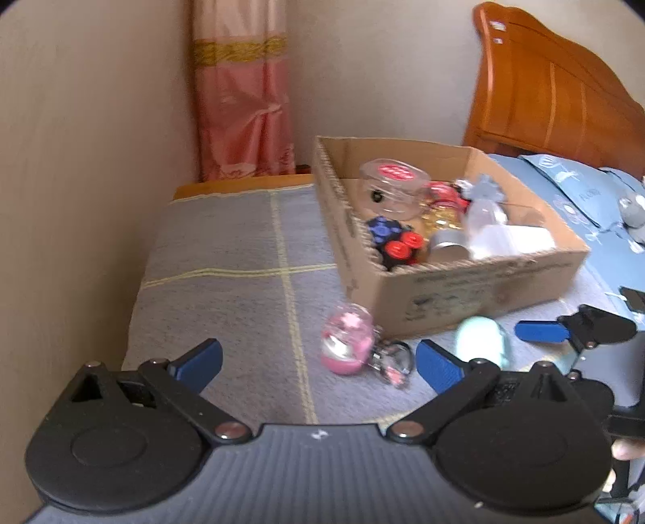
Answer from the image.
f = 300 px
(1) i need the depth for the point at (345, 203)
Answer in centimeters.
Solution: 22.7 cm
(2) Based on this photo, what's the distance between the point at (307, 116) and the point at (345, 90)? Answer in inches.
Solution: 6.2 in
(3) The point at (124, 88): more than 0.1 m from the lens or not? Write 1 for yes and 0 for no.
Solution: 1
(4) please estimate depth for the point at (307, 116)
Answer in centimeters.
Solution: 92.3 cm
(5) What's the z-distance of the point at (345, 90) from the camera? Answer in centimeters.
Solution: 87.2 cm
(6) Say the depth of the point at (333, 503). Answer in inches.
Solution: 1.5 in
